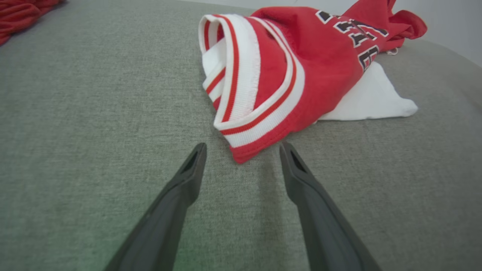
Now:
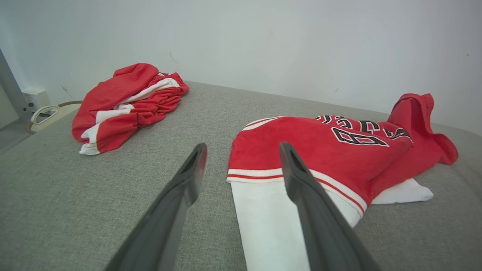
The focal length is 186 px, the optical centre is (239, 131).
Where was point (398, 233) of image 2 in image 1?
[381, 168]
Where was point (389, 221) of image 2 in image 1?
[368, 153]
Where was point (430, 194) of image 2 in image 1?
[414, 107]
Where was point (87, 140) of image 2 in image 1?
out of view
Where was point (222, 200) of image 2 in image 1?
[87, 168]
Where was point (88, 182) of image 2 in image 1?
out of view
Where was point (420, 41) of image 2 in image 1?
out of view
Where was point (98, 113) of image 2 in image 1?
out of view
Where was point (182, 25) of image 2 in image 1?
out of view
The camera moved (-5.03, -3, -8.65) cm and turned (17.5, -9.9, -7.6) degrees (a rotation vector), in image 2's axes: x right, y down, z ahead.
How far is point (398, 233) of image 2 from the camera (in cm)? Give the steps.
Match in image 1: (381, 168)
Lens distortion: too large to triangulate
Estimated depth ~ 17.9 cm
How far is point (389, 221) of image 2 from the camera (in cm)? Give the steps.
Match in image 1: (368, 153)
Lens distortion: too large to triangulate
Estimated depth ~ 18.8 cm
